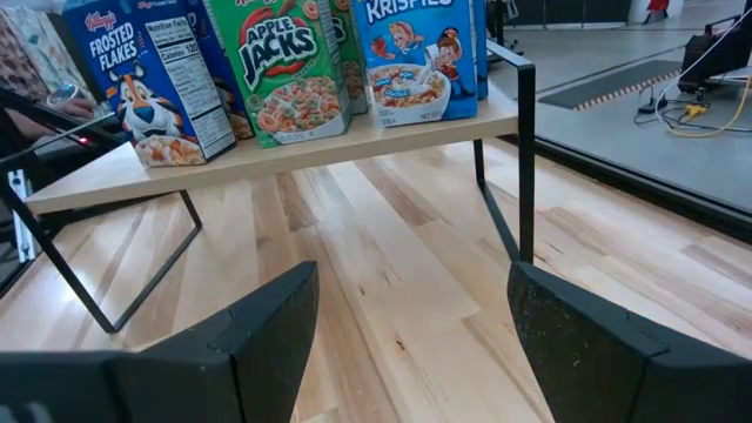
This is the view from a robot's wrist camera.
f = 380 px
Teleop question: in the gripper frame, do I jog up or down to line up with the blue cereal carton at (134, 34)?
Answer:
Up.
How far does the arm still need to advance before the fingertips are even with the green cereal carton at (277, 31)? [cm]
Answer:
19.6 cm.
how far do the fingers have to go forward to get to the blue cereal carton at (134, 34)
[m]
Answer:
0.190 m.
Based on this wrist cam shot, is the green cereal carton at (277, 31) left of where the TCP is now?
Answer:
Yes.
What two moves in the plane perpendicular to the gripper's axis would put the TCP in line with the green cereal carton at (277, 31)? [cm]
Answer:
Left 8.1 cm / up 8.2 cm.
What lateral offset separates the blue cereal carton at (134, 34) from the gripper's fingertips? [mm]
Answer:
Left 179 mm.
